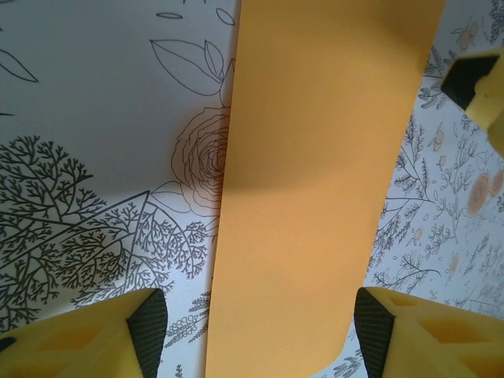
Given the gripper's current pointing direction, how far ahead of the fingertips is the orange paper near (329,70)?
0.069 m
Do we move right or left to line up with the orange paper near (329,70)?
Right
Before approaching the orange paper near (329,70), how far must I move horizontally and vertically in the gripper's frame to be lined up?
Right by 0.030 m / up by 0.061 m
